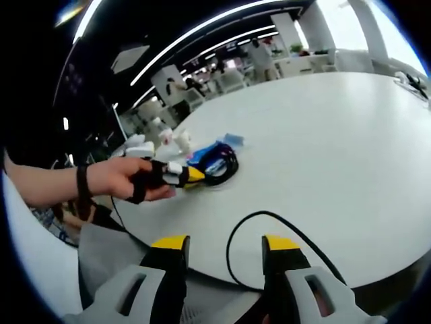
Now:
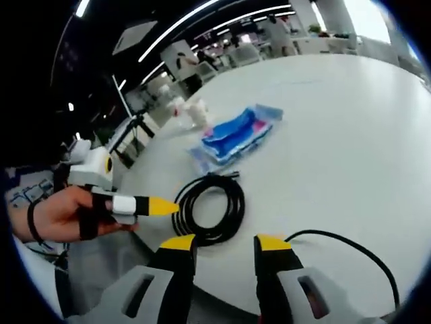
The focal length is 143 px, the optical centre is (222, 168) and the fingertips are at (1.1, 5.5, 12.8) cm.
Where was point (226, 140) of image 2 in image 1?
[202, 163]
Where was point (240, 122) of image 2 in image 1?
[212, 149]
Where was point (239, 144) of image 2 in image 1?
[211, 166]
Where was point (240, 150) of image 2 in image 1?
[211, 170]
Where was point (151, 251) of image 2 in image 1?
[148, 246]
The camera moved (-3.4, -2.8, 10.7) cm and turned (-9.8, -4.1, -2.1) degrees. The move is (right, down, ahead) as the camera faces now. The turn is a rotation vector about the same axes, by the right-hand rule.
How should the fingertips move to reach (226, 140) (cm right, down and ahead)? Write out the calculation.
Same point in image 1: (202, 163)
Lens distortion: too large to triangulate
Depth by eye ≈ 27.6 cm
Right of the camera = (x - centre x) · depth / focal length = (226 - 222) · 27.6 / 143 = 0.8 cm
Down from the camera = (y - centre y) · depth / focal length = (140 - 168) · 27.6 / 143 = -5.4 cm
Offset = (right, down, depth) - fingertips = (0.8, -5.4, 27.6) - (1.1, 5.5, 12.8) = (-0.3, -10.9, 14.8) cm
Would the fingertips close on that exact spot? no
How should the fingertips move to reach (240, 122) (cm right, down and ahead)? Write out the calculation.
Same point in image 1: (212, 149)
Lens distortion: small
Without the rotation = (212, 149) rotated by (9.8, 4.1, 2.1) degrees = (223, 123)
Parallax in x = 223 - 240 = -17 px
Pixels from centre = 223 - 222 = 1 px
Depth = (focal length · move right - pixels from centre · move ahead) / parallax = (143 · (-3.4) - 1 · 10.7) / (-17) = (-486.2 - 10.7) / (-17) = -496.9 / (-17) = 29.2 cm
Right of the camera ≈ 3.9 cm
Down from the camera ≈ -9.8 cm
Offset = (right, down, depth) - fingertips = (3.9, -9.8, 29.2) - (1.1, 5.5, 12.8) = (2.8, -15.3, 16.4) cm
Would the fingertips close on that exact spot? no
